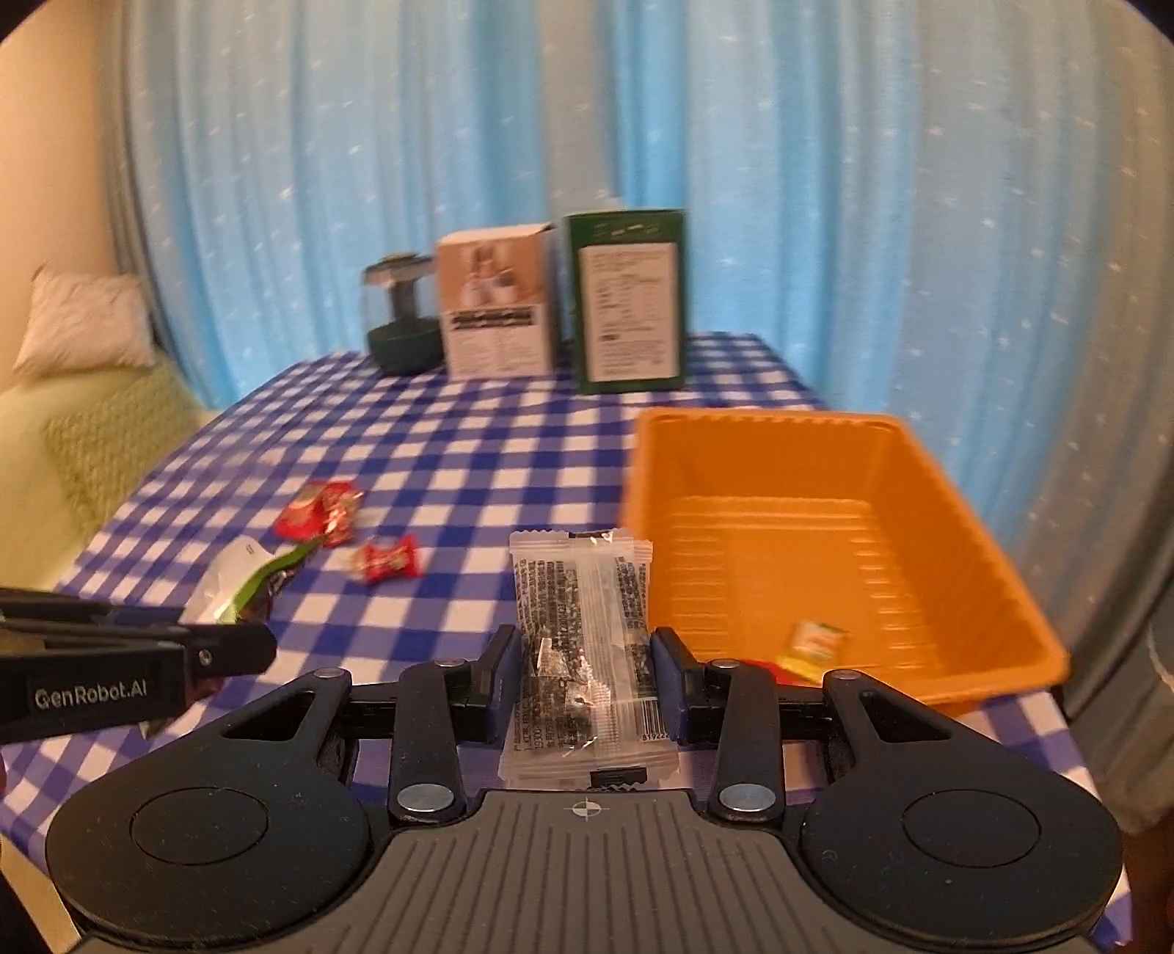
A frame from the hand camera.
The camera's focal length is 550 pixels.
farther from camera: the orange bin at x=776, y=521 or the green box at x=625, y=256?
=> The green box
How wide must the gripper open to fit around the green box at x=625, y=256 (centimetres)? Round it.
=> 12 cm
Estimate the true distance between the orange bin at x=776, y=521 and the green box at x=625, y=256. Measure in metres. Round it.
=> 0.31 m
